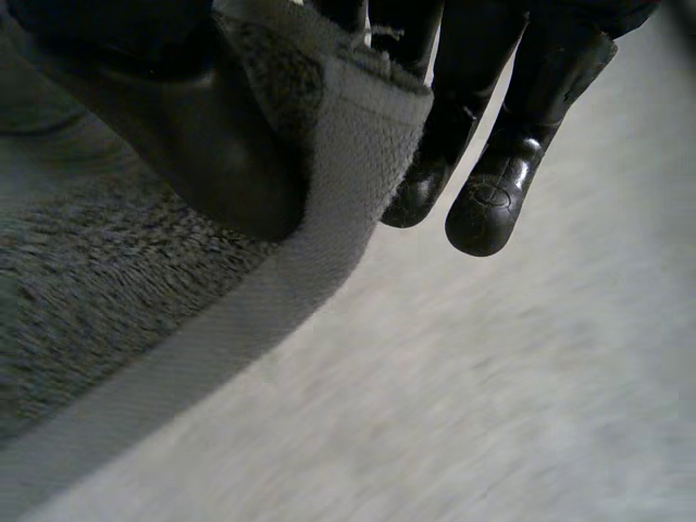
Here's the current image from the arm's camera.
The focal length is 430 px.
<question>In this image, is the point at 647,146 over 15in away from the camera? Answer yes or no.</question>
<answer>yes</answer>
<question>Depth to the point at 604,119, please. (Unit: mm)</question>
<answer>I'd estimate 756mm.</answer>
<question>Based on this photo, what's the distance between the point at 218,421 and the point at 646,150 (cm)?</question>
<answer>roughly 83.6cm</answer>
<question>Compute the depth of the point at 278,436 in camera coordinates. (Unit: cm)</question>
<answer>Estimated at 50.9cm.</answer>
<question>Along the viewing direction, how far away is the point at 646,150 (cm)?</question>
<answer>Estimated at 76.5cm.</answer>
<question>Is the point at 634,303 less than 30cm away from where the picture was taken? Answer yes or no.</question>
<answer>no</answer>
